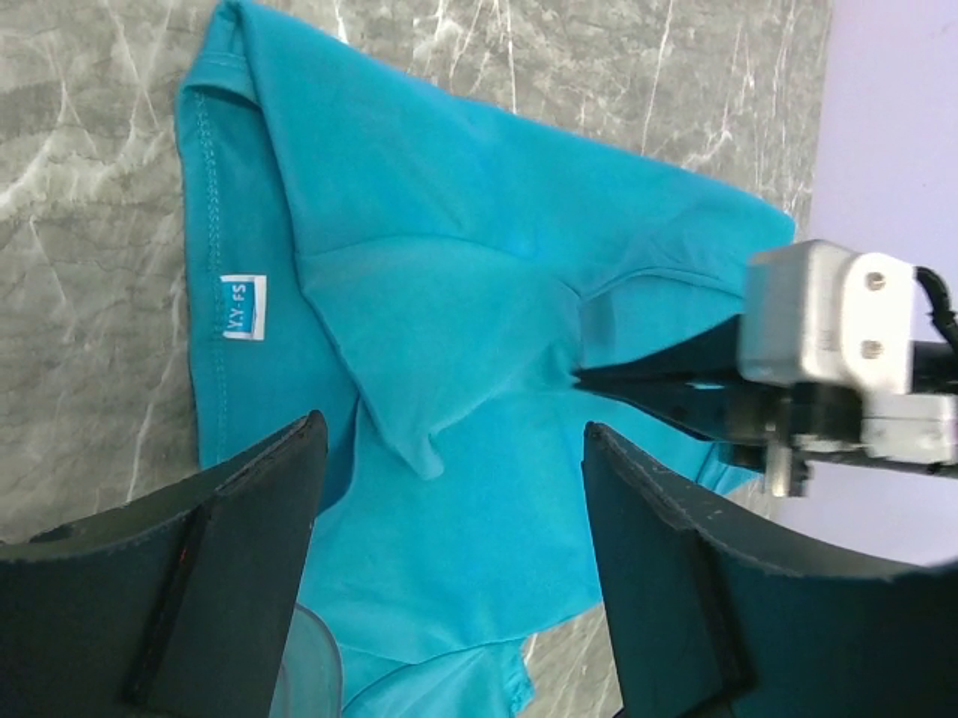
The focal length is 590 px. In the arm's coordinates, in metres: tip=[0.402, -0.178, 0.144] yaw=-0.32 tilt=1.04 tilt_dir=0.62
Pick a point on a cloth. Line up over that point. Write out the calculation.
Cloth: at (446, 250)
Spot straight below the gripper: (245, 379)
Error right in the picture ≈ 0.093 m
Error up in the picture ≈ 0.056 m
Picture right, in the arm's axes = (cos(yaw), sin(yaw)) = (cos(-0.32), sin(-0.32)) = (0.949, -0.315)
Picture up, in the arm's axes = (-sin(yaw), cos(yaw)) = (0.315, 0.949)
Move = error right × picture right + error up × picture up = 0.093 × (0.949, -0.315) + 0.056 × (0.315, 0.949) = (0.106, 0.024) m
New position = tip + move = (0.402, -0.178) + (0.106, 0.024) = (0.508, -0.154) m
Distance to move = √(0.106² + 0.024²) = 0.109 m
Already lined up (within 0.02 m)? 0.109 ≥ 0.02, so no
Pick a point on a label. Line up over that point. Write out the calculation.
Label: at (244, 290)
Spot straight below the gripper: (245, 379)
Error right in the picture ≈ 0.000 m
Error up in the picture ≈ 0.036 m
Picture right, in the arm's axes = (cos(yaw), sin(yaw)) = (cos(-0.32), sin(-0.32)) = (0.949, -0.315)
Picture up, in the arm's axes = (-sin(yaw), cos(yaw)) = (0.315, 0.949)
Move = error right × picture right + error up × picture up = 0.000 × (0.949, -0.315) + 0.036 × (0.315, 0.949) = (0.011, 0.034) m
New position = tip + move = (0.402, -0.178) + (0.011, 0.034) = (0.413, -0.144) m
Distance to move = √(0.011² + 0.034²) = 0.036 m
Already lined up (within 0.02 m)? 0.036 ≥ 0.02, so no
